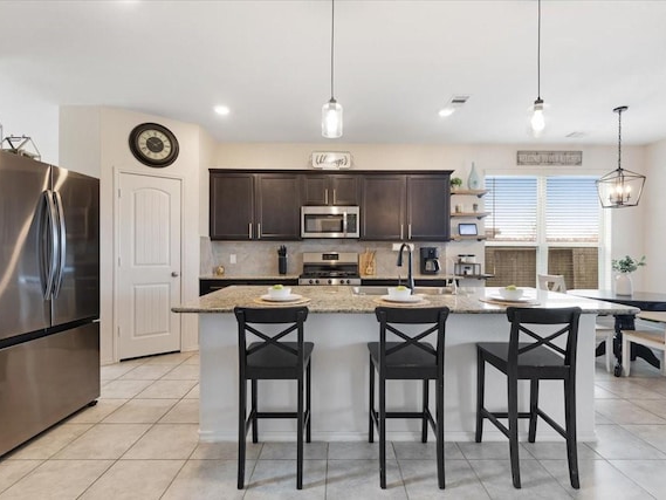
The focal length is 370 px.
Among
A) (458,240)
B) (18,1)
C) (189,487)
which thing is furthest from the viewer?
(458,240)

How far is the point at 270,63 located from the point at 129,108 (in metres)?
1.87

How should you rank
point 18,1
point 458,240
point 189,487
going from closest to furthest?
point 189,487 → point 18,1 → point 458,240

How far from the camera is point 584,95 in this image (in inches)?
138

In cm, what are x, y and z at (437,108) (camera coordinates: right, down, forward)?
(107, -146, 383)

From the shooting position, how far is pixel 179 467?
2.03 meters

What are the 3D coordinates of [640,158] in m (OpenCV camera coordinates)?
(4.27, -1.27, 5.16)

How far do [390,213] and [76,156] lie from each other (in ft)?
11.7

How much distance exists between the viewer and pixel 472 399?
2365mm

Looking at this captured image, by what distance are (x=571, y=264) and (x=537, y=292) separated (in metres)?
3.06

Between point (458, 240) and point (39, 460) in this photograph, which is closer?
point (39, 460)

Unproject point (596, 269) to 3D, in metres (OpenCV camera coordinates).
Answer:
(3.72, 0.28, 5.25)

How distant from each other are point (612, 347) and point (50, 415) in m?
4.79

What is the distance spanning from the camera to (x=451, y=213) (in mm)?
4974

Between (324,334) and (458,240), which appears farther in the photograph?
(458,240)

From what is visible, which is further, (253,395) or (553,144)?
(553,144)

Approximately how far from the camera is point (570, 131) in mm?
4536

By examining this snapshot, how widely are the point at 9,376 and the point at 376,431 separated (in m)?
2.20

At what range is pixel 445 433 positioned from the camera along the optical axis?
2.37 meters

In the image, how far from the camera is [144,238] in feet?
13.2

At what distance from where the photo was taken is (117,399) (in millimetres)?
2955

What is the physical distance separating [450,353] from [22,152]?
10.1 ft

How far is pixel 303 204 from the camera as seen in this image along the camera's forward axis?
477 cm
